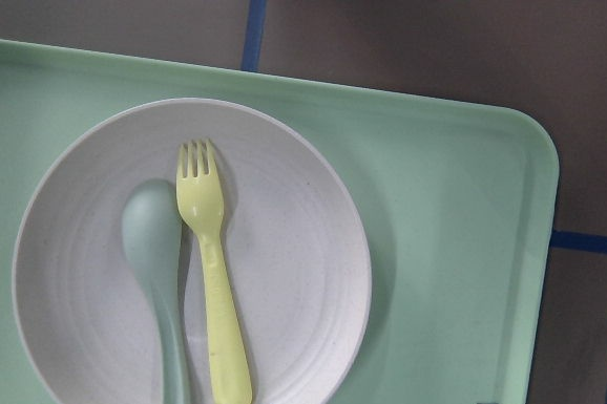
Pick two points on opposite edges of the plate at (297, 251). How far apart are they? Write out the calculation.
Physical size ≈ 18.5 cm
Edge pixels: (23, 342), (358, 216)
Size in the image = sqrt((358 - 23)^2 + (342 - 216)^2) = 358 px
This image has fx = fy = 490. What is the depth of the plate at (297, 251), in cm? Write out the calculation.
Depth = focal length * physical size / size in the image = 490 * 18.5 / 358 = 25.3 cm
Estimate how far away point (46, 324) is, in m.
0.259
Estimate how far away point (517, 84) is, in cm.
26.7
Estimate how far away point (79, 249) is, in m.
0.265
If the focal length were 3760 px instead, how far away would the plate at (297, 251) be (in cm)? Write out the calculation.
Depth = focal length * physical size / size in the image = 3760 * 18.5 / 358 = 194.3 cm
